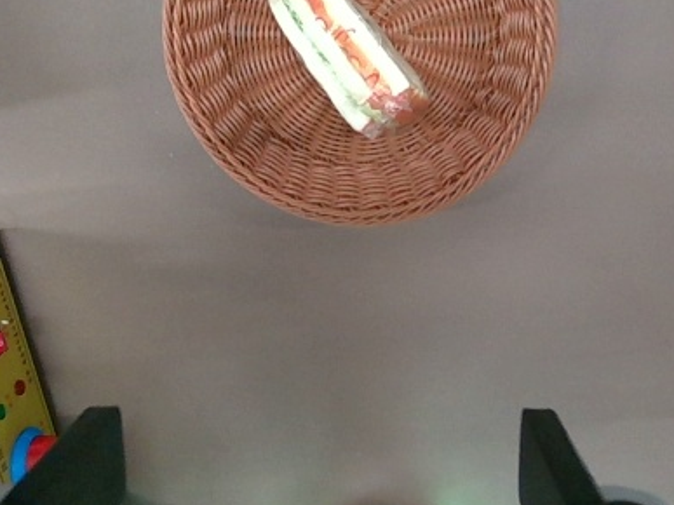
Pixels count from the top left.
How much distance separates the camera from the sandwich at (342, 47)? 457 mm
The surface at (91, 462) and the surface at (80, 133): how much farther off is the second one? 451 mm
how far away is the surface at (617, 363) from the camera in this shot 655 mm
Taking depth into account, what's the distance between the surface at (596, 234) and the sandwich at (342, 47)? 302 mm
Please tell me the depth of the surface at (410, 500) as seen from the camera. 733 mm
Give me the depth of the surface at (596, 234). 603 mm
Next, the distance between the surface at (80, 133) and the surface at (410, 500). 494 mm
